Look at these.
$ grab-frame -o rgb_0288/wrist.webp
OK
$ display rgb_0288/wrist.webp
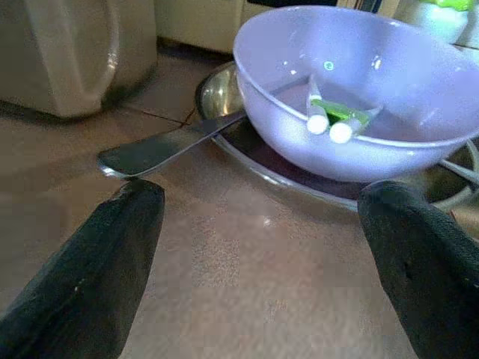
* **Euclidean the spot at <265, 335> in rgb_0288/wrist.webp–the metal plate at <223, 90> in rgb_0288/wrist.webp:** 7 in
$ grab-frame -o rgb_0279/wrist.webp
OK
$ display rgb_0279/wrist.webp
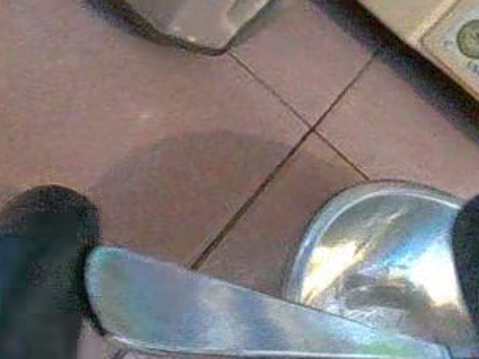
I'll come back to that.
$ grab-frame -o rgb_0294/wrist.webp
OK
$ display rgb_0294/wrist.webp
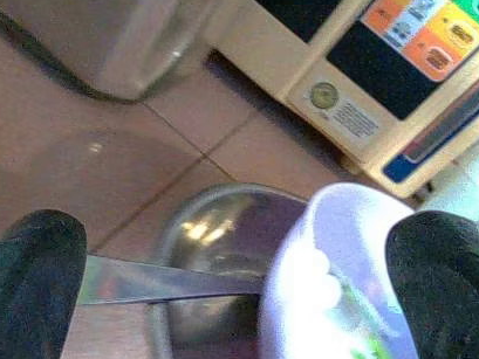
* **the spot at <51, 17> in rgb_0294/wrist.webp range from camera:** 9 in
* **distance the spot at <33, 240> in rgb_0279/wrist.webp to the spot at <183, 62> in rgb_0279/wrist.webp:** 6 in
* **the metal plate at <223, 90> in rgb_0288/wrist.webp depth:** 9 in
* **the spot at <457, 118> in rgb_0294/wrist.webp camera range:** 13 in
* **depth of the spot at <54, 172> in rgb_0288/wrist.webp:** 7 in
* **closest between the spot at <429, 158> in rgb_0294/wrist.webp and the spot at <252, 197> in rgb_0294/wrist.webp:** The spot at <252, 197> in rgb_0294/wrist.webp
